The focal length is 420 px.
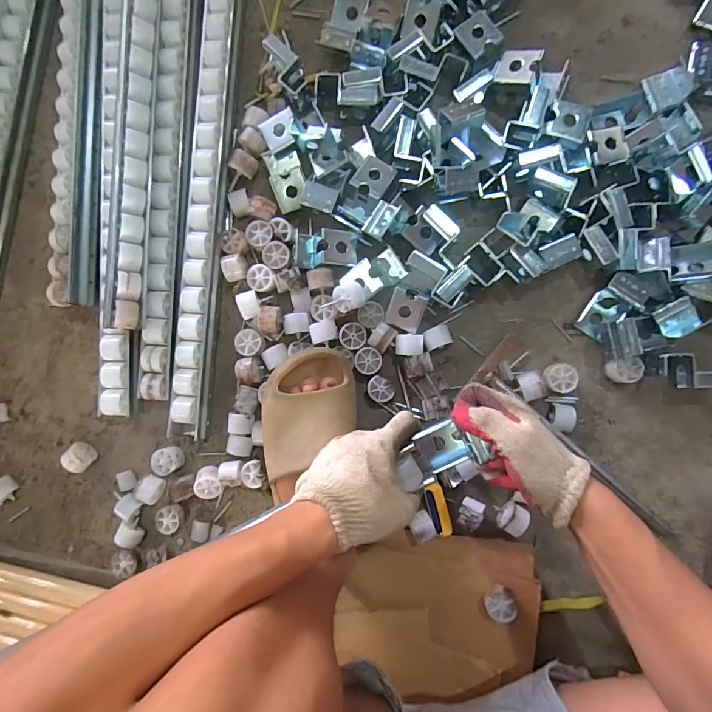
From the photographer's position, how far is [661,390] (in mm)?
522

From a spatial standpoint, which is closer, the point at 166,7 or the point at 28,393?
the point at 166,7

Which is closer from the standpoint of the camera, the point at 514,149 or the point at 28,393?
the point at 514,149

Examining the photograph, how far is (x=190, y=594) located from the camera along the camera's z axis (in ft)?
0.90

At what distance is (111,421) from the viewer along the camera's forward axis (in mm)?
588

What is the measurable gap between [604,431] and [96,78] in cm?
81.4

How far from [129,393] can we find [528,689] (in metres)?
0.58

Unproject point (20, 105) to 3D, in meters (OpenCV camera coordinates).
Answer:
(-0.467, -0.349, 0.586)

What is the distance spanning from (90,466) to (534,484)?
22.77 inches

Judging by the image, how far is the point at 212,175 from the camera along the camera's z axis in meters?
0.54

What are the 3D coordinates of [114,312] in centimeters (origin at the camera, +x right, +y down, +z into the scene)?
(-29.6, -5.3, 51.4)

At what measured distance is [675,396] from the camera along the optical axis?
0.52 meters

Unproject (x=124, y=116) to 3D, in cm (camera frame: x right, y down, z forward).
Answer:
(-28.8, -29.8, 52.2)

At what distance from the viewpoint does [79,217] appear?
0.56 m

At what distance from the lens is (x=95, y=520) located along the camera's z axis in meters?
0.59

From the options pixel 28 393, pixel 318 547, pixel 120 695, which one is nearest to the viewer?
pixel 120 695

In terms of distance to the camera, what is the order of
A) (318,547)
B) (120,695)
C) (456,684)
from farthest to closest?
1. (456,684)
2. (318,547)
3. (120,695)

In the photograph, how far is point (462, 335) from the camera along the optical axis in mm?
547

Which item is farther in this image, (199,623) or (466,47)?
(466,47)

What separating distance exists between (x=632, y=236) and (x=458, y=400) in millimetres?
299

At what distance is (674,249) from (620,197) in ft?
0.30

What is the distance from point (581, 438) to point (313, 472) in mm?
355

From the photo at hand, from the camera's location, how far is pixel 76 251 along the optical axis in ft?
1.83
